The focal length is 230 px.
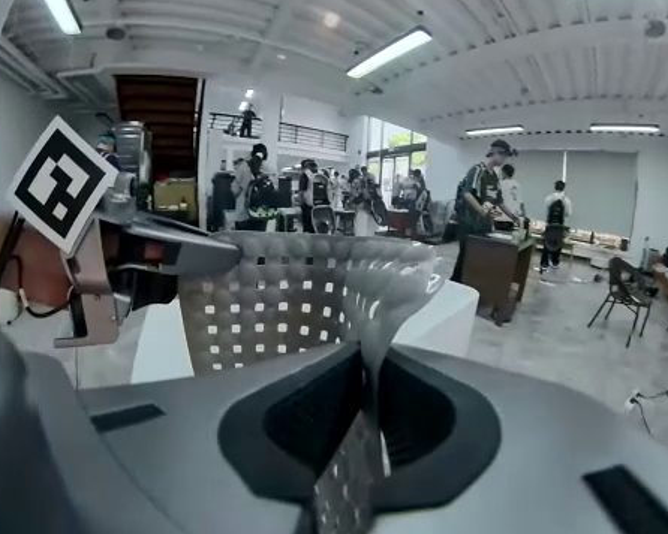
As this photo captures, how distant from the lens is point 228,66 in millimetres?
2220

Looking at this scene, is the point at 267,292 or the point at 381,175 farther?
the point at 381,175

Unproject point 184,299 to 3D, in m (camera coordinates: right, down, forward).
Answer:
(-0.142, 0.035, 0.203)

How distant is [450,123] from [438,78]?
5.718 feet

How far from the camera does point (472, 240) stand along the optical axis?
178.3 cm

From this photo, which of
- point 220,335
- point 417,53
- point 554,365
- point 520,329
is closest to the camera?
point 220,335

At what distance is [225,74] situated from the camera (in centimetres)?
225.0

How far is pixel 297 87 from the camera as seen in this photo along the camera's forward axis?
2837 millimetres

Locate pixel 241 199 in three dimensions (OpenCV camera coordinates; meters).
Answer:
(-0.994, -0.688, 2.288)

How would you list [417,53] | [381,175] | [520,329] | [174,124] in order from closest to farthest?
1. [520,329]
2. [417,53]
3. [174,124]
4. [381,175]

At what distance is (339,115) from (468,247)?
4.13 m

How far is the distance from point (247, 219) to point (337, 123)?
3427 mm

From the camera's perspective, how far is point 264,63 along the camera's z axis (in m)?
2.35

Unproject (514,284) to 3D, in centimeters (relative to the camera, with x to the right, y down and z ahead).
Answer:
(202.1, 27.6, 211.9)

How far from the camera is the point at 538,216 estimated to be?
161.96 inches

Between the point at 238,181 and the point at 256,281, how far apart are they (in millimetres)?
2410

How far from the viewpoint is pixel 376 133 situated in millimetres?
4339

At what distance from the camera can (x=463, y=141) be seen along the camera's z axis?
393.3 centimetres

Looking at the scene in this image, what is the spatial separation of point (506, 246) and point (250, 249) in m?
1.98

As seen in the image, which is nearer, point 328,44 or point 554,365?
point 554,365

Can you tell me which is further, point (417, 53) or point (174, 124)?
point (174, 124)

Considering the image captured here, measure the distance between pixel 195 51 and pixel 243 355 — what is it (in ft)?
12.15

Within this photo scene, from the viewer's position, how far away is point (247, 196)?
7.207 feet
